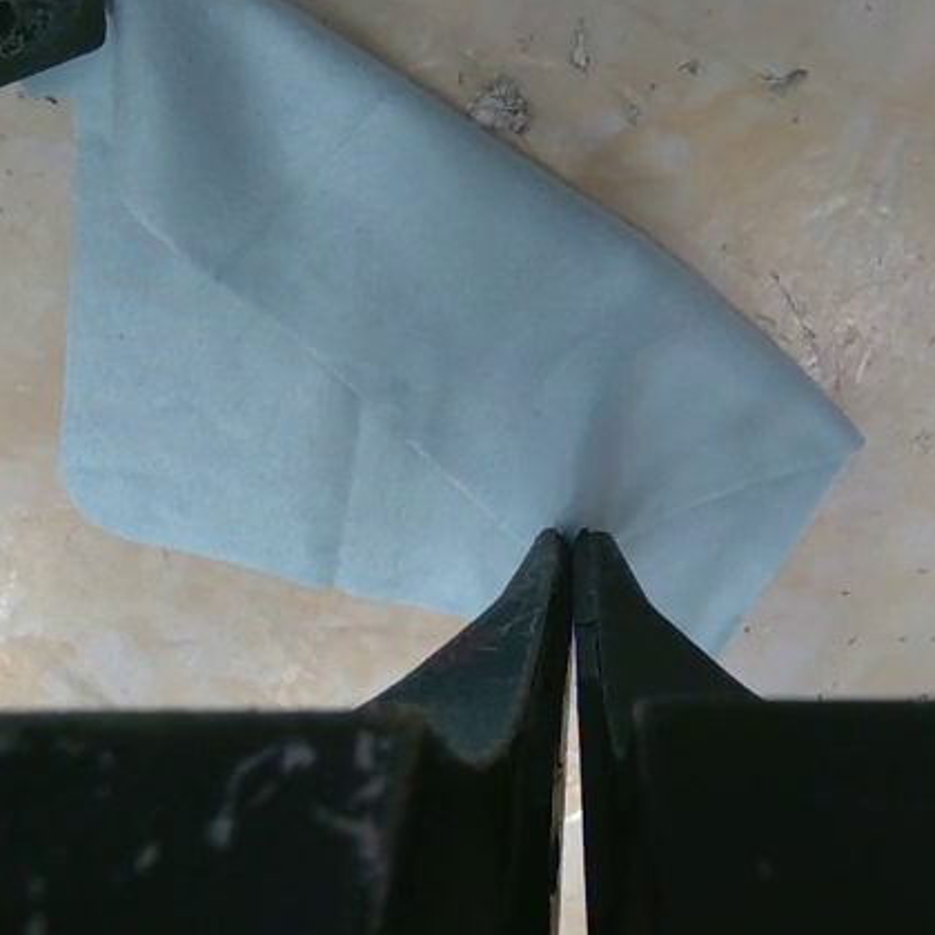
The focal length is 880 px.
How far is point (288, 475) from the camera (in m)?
0.149
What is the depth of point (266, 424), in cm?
14.6
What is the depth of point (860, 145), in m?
0.134
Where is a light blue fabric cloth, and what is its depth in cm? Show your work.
Pixel: (370, 352)
Edges: (79, 193), (745, 609)
Size in the image = √((745 − 79)² + (609 − 193)²) = 785 px
Physical size ≈ 13.1 cm
Distance from the camera = focal length × physical size / size in the image = 880 × 13.1 / 785 = 14.7 cm
